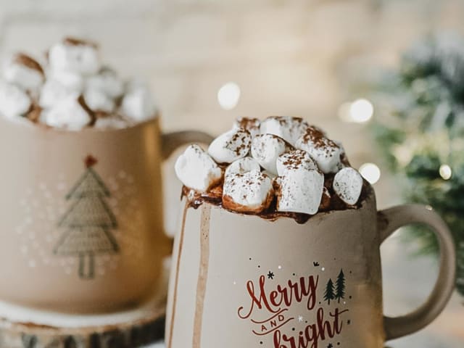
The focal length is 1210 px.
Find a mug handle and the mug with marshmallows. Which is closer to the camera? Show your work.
Mug handle: pixel (444, 272), depth ~ 56.5 cm
Mug with marshmallows: pixel (283, 271), depth ~ 50.8 cm
Compare the depths: 50.8 < 56.5
Answer: mug with marshmallows
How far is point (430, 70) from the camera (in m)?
0.813
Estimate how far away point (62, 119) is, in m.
0.590
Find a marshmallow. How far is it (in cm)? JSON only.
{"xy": [75, 57], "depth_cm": 60.8}
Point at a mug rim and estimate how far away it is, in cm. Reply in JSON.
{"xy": [286, 217], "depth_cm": 50.5}
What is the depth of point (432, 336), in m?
0.655
